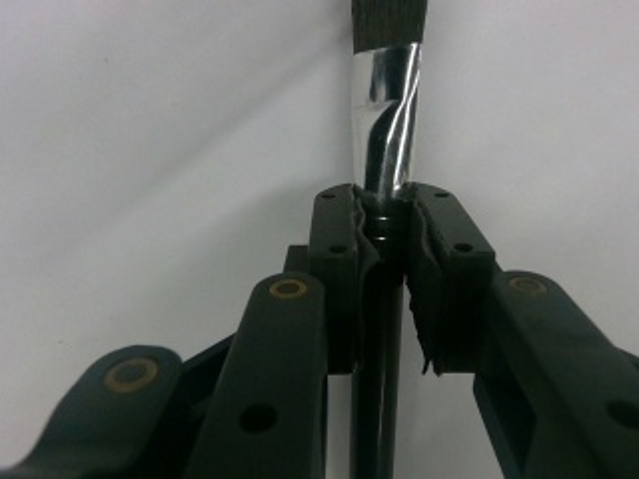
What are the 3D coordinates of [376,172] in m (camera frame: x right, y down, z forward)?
(0.012, -0.014, 0.091)

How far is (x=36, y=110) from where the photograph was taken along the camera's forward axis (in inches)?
4.40

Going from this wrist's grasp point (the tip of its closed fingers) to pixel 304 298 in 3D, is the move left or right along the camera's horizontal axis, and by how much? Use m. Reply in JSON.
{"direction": "left", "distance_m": 0.021}

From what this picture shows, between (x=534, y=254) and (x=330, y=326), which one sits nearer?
(x=330, y=326)

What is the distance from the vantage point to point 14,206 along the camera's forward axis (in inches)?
4.54

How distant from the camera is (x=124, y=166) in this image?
0.112 metres

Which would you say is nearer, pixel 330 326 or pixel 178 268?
pixel 330 326

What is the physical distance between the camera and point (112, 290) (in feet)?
0.383

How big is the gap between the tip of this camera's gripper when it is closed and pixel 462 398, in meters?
0.042

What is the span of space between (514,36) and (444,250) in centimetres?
6.4

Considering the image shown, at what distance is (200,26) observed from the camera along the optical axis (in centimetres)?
10.7

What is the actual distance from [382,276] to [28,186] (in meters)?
0.092

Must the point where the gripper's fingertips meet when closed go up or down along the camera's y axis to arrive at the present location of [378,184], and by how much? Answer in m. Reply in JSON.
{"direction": "up", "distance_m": 0.018}

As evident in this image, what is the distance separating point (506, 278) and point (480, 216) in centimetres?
3.6

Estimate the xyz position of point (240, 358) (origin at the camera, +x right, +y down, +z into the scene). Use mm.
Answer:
(-10, 16, 59)

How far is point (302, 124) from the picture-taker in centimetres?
10.8

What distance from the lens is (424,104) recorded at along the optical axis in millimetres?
106

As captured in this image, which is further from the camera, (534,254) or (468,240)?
(534,254)

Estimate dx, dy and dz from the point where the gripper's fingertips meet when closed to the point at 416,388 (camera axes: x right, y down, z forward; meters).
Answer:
(0.007, 0.033, 0.001)

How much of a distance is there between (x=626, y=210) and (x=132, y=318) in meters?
0.132

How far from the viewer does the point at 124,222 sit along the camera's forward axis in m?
0.114

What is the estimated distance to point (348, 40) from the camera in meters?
0.105

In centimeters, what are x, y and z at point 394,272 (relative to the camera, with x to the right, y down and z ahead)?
(1.7, 0.7, 9.5)

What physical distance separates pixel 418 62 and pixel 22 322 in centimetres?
11.9

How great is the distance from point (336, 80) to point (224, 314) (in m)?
0.066
